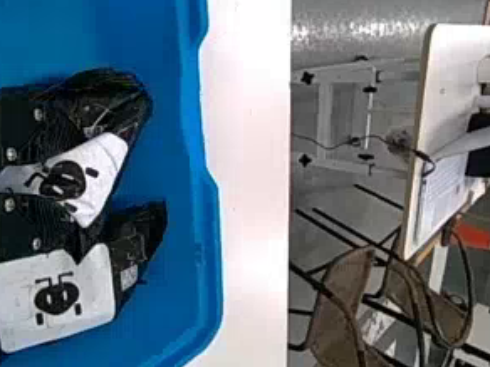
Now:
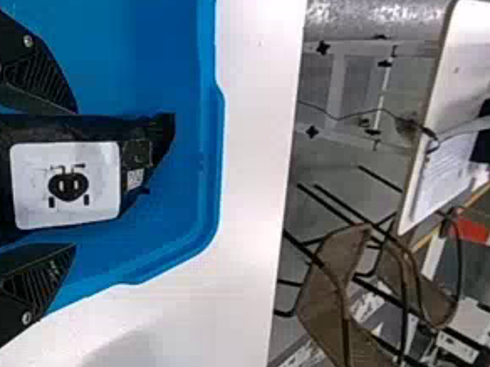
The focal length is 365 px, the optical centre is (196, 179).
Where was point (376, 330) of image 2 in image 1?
[390, 349]
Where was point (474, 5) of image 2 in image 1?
[450, 29]
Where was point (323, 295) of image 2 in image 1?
[334, 323]
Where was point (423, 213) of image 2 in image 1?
[426, 234]
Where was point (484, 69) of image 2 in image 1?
[467, 87]
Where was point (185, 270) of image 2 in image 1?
hidden
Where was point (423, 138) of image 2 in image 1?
[417, 161]
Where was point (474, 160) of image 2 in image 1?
[469, 174]
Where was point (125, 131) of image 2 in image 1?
[113, 229]
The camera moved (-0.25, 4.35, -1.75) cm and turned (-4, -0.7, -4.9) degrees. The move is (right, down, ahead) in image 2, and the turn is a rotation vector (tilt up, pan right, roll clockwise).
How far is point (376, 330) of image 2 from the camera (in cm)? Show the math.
In image 1: (390, 349)
Lens distortion: small
Without the rotation = (390, 349) rotated by (4, 0.7, 4.9) degrees = (376, 335)
Disparity in y = 335 - 330 = 5 px, too small to triangulate
Estimated depth ≈ 378.7 cm
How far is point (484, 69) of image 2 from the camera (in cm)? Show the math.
In image 1: (467, 87)
Lens distortion: small
Without the rotation = (467, 87) rotated by (4, 0.7, 4.9) degrees = (487, 83)
Disparity in y = 83 - 69 = 14 px
Pixels from centre = 83 - 179 = -96 px
Depth = (focal length * move down - pixels from centre * move ahead) / disparity = (365 * 4.35 - (-96) * (-1.75)) / 14 = (1587.75 - 168) / 14 = 1419.75 / 14 = 101.4 cm
